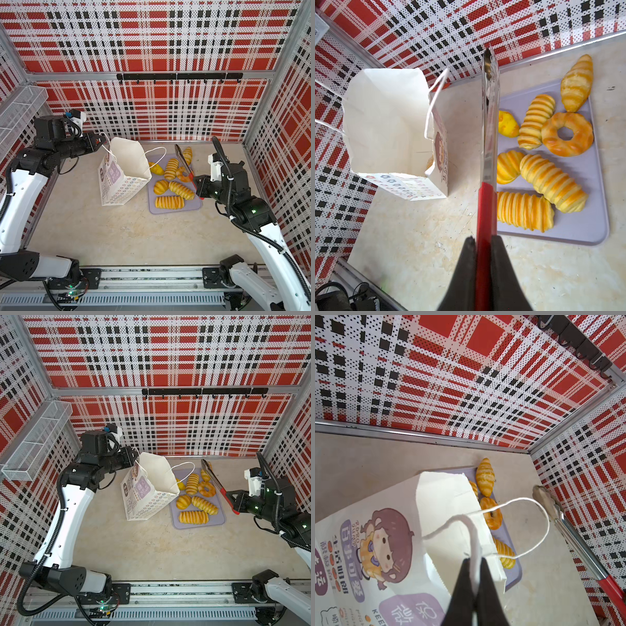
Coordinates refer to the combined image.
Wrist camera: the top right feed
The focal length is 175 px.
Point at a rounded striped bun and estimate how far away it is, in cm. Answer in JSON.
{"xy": [510, 165], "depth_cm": 40.6}
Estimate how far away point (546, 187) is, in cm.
34.0
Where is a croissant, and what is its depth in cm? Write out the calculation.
Position in the image: (577, 82)
Endpoints: (573, 112), (579, 59)
Size in the image = √((579 - 573)² + (112 - 59)²) = 53 px
Real size ≈ 12.3 cm
Depth = focal length · real size / size in the image = 175 · 12.3 / 53 = 40.6 cm
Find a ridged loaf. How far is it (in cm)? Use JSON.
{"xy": [535, 121], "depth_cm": 42.6}
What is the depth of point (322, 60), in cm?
64.0
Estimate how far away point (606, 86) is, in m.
0.41
